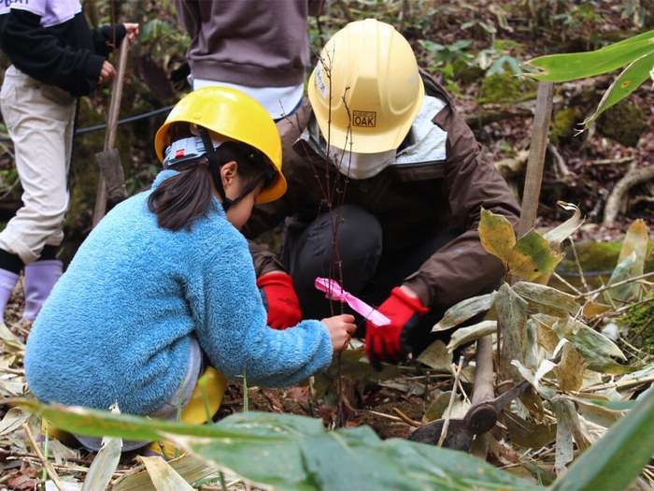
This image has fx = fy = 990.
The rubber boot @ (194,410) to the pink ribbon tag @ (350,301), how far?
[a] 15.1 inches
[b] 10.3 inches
a
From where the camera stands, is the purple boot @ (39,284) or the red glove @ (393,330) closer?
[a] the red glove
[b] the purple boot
a
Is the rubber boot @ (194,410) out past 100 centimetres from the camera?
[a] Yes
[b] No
a
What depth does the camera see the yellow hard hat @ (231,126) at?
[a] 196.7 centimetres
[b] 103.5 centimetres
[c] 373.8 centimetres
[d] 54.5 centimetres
a
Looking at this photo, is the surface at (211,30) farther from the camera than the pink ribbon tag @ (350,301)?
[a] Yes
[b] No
a
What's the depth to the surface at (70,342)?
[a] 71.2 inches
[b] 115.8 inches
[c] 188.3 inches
a
